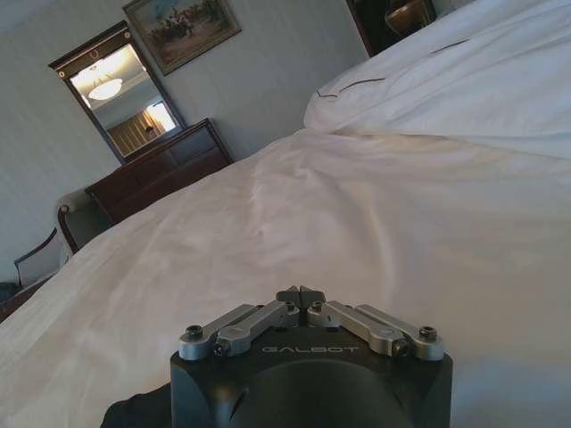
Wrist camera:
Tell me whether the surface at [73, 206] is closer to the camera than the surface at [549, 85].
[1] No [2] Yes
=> [1] No
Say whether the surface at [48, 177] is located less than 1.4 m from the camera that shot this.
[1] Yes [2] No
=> [2] No
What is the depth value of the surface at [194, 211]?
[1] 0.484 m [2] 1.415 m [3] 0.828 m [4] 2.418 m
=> [3] 0.828 m
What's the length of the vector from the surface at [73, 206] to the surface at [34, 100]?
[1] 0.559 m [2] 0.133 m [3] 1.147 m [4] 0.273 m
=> [3] 1.147 m
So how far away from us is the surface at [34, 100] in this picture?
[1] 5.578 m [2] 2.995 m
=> [2] 2.995 m
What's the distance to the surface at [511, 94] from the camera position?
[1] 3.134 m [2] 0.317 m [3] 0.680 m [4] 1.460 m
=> [2] 0.317 m
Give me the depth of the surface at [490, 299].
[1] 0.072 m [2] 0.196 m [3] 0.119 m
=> [2] 0.196 m
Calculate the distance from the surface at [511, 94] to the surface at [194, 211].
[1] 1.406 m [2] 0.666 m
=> [2] 0.666 m
